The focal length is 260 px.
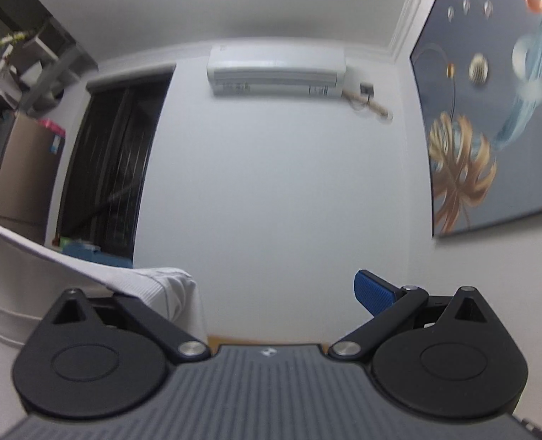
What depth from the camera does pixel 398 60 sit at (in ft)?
4.461

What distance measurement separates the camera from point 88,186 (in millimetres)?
1631

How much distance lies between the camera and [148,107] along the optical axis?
1664 mm

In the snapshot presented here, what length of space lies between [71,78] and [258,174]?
6.702 feet

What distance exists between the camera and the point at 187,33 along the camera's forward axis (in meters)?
1.427

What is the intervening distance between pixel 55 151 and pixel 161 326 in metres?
2.246

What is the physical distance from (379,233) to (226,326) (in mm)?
924

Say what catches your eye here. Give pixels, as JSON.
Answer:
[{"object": "white garment", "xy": [159, 284]}]

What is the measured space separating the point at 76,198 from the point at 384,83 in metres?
2.360

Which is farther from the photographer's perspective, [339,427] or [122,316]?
[122,316]

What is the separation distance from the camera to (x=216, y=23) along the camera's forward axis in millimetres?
1354

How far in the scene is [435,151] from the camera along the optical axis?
0.957m

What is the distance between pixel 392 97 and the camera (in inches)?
55.74

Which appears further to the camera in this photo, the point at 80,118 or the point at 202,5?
the point at 80,118

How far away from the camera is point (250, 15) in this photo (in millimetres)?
1286

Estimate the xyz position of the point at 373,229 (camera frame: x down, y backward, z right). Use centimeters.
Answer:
(5.3, -130.0, 53.0)

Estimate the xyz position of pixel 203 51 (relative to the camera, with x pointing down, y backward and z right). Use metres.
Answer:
(-1.214, -1.573, -0.489)

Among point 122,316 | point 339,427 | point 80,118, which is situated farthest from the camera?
point 80,118
